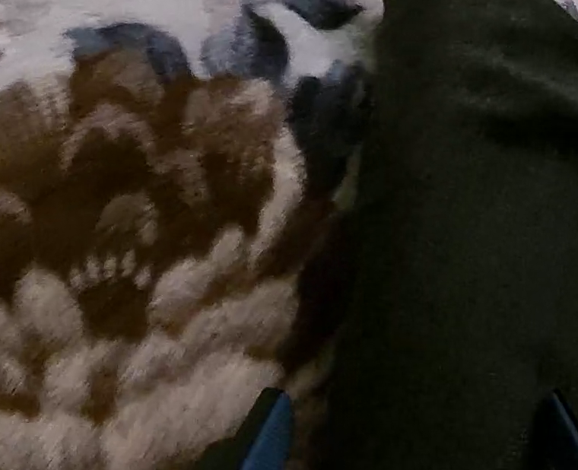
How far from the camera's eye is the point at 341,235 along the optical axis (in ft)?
0.441

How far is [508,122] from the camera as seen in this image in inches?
4.78

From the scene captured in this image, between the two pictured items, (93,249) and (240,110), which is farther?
(240,110)

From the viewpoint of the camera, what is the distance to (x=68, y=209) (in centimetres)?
10.8

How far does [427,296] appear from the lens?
0.357ft

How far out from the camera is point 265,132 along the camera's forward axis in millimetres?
131

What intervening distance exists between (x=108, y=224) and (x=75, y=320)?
24 mm

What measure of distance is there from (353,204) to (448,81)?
45 mm

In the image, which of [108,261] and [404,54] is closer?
[108,261]

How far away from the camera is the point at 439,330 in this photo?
106 mm

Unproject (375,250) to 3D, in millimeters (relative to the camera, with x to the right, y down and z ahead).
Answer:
(22, 4, 120)

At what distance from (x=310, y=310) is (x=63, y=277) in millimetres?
67

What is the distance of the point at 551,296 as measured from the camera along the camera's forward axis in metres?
0.111

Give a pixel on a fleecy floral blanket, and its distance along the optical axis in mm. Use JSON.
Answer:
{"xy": [93, 180], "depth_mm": 112}

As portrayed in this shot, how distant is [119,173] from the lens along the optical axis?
11.4 centimetres

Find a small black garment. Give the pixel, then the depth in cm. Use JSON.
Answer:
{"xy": [527, 226], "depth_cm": 11.6}

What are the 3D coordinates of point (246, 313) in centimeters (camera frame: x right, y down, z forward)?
(-1.2, 2.0, 12.1)

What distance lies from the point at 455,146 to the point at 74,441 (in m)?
0.126
